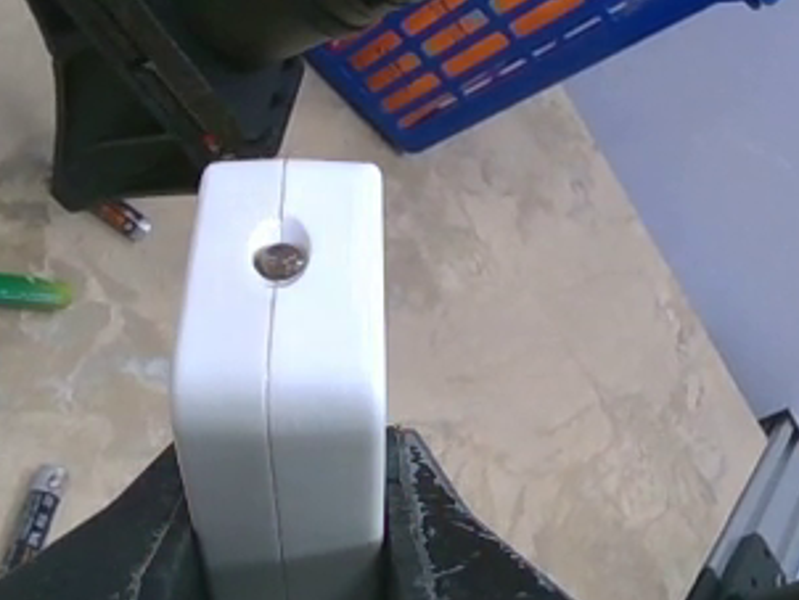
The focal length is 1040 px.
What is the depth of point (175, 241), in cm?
40.9
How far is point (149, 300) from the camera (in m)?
0.385
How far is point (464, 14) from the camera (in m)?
0.502
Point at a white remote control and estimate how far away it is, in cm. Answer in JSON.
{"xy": [279, 426], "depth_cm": 9.2}
